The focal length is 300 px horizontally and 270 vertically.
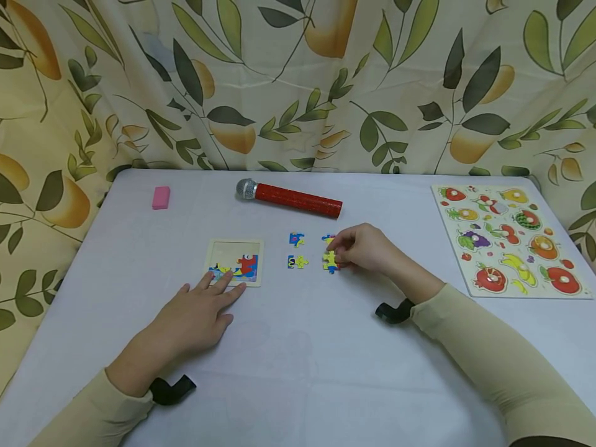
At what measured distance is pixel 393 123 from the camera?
0.605m

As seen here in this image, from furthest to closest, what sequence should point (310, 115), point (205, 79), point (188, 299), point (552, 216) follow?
point (552, 216), point (310, 115), point (205, 79), point (188, 299)

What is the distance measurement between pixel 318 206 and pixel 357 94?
0.246 m

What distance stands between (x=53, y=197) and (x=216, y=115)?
33.3cm

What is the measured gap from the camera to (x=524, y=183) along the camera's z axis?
2.386 ft

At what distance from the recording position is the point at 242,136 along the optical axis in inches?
24.34

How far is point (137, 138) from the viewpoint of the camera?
2.150 ft

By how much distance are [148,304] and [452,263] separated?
56.4cm

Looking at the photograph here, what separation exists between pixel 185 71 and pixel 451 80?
46.9cm

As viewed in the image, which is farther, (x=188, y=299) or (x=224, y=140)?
(x=224, y=140)

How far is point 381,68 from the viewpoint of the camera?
0.519 meters

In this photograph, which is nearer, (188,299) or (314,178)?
(188,299)

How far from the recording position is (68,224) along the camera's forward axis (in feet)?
1.752

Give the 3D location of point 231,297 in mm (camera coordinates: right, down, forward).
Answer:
(-112, 139, 500)

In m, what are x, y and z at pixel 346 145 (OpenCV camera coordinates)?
(0.108, -0.193, 0.663)

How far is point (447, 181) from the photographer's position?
0.720 m

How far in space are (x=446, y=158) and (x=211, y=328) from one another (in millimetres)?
639

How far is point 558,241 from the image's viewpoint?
0.627 m

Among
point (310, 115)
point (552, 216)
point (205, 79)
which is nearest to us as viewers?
point (205, 79)

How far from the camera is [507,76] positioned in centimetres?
53.4

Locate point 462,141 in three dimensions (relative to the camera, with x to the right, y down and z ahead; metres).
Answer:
(0.353, -0.196, 0.651)

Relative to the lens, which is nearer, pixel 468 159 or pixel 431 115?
pixel 431 115

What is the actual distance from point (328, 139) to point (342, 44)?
0.191 meters
